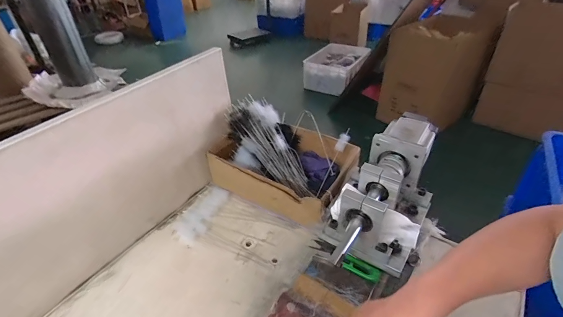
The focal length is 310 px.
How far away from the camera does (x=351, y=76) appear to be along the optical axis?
2.808 metres

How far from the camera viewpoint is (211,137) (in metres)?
0.681

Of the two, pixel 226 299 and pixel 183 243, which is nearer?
pixel 226 299

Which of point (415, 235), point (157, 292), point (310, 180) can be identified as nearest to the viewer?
point (415, 235)

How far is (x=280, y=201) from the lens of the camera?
1.930 feet

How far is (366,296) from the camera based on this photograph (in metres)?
0.449

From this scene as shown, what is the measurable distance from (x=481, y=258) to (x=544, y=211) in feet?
0.292

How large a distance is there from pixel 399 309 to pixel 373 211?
0.129m

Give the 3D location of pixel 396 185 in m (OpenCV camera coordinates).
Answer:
(0.170, 0.040, 0.450)

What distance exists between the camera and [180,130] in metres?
0.620

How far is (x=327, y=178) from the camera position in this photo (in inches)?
25.31

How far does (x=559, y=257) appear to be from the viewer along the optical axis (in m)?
0.276

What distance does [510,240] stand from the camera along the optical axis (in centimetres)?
33.4

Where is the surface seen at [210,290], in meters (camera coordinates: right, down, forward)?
(-0.120, 0.222, 0.515)

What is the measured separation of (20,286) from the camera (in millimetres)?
438

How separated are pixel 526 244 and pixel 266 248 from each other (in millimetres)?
387

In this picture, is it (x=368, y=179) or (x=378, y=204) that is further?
(x=368, y=179)

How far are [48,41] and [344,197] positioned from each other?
270.6cm

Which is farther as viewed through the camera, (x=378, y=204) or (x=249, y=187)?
(x=249, y=187)

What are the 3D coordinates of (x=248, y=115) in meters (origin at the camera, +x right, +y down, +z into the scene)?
(-0.074, -0.096, 0.681)

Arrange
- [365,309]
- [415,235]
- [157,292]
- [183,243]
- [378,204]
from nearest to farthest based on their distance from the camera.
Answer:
[365,309] < [378,204] < [415,235] < [157,292] < [183,243]

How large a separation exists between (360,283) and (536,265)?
221 millimetres

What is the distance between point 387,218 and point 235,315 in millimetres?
282
